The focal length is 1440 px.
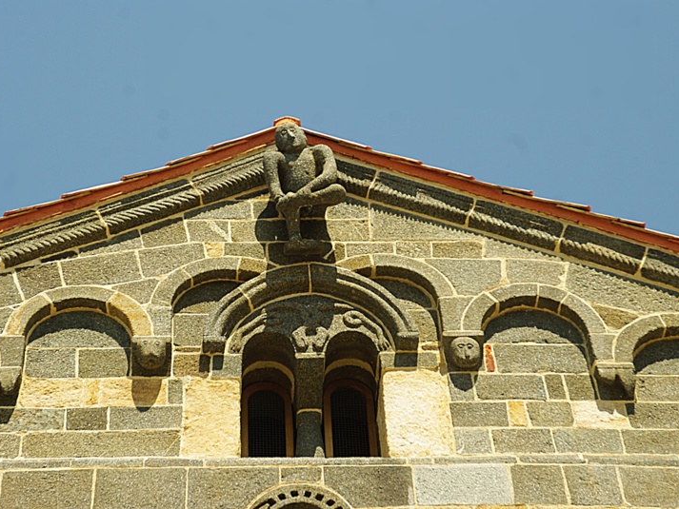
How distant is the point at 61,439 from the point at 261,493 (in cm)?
167

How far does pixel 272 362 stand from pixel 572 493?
2.85 meters

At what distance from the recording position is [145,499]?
10.9 metres

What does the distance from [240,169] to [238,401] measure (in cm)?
258

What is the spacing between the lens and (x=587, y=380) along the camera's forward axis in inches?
472

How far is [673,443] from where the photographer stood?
11.6 meters

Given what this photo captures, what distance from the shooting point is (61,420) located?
37.4 ft

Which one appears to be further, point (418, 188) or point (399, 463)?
point (418, 188)

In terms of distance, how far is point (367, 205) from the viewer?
43.4ft

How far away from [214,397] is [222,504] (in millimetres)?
1076

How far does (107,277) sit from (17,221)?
99 centimetres

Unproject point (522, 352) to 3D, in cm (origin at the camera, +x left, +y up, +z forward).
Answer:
(-155, -83, 1216)

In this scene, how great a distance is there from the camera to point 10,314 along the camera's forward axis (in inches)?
472

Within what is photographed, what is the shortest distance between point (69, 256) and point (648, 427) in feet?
16.9

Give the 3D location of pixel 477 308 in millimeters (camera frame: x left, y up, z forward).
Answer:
(-1180, -464, 12280)

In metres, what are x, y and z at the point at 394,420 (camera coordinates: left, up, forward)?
(-0.45, -1.35, 11.62)

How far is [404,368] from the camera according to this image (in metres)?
12.0

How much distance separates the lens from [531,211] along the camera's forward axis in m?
13.1

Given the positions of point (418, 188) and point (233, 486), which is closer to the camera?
point (233, 486)

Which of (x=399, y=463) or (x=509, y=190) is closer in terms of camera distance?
(x=399, y=463)

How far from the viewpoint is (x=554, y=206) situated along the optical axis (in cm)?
1309
